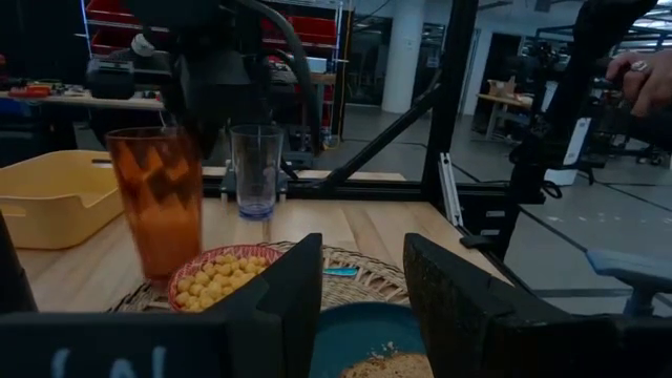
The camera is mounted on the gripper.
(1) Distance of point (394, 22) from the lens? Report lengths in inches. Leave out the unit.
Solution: 186.0
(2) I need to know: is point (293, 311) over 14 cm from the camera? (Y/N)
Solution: N
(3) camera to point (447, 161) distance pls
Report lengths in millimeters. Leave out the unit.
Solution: 677
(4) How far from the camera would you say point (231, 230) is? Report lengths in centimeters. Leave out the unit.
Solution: 52.9
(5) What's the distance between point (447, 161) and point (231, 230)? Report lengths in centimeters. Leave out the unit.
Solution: 43.0
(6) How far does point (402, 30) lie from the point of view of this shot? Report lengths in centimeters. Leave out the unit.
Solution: 475.6
